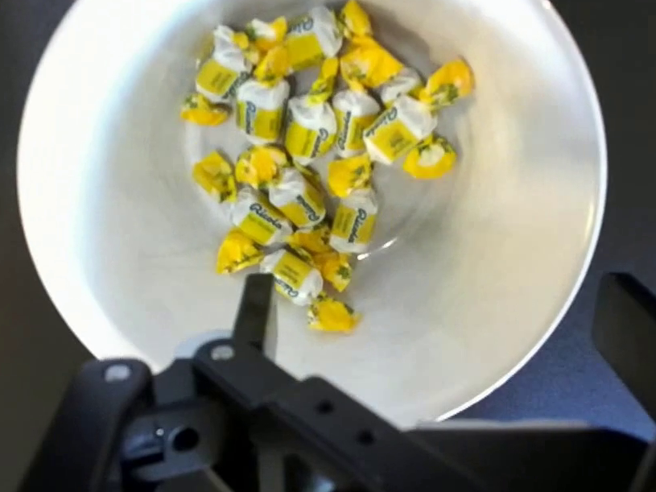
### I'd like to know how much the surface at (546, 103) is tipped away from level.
63°

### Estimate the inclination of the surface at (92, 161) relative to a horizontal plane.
73°

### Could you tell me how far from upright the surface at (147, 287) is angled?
14°

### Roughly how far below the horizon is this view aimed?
64°

